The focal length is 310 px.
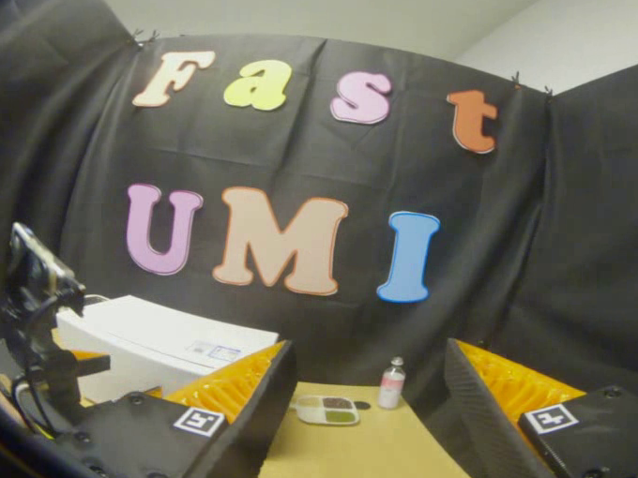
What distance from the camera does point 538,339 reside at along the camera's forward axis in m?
0.68

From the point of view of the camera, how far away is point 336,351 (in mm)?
851

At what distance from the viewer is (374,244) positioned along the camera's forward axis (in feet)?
2.82

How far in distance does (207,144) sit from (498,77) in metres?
1.12

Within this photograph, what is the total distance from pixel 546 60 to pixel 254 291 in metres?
1.80

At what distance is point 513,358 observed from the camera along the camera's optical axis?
29.43 inches

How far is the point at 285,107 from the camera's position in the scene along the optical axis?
0.89m

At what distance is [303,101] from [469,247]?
75.9 cm

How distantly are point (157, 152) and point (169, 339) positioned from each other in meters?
0.69

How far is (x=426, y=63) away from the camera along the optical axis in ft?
2.92

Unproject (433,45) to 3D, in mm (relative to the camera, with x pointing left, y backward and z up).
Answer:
(-895, -1913, 1863)

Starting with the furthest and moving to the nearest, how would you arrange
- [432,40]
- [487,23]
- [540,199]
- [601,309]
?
1. [432,40]
2. [487,23]
3. [540,199]
4. [601,309]

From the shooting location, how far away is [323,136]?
0.88 meters

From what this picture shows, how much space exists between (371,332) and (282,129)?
0.75 meters

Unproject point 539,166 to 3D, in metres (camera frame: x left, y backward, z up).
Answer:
(-0.746, -0.798, 0.275)

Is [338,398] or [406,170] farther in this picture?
[406,170]

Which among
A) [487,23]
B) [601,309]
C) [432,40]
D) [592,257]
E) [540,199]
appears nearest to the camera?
[601,309]

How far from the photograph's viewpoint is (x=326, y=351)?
0.85 metres

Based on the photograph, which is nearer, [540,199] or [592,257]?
[592,257]

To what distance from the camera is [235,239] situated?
2.817 feet

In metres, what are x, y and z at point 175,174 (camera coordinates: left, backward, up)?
(0.466, -0.867, 0.217)

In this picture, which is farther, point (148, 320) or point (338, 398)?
point (338, 398)

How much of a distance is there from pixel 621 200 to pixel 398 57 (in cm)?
95.2
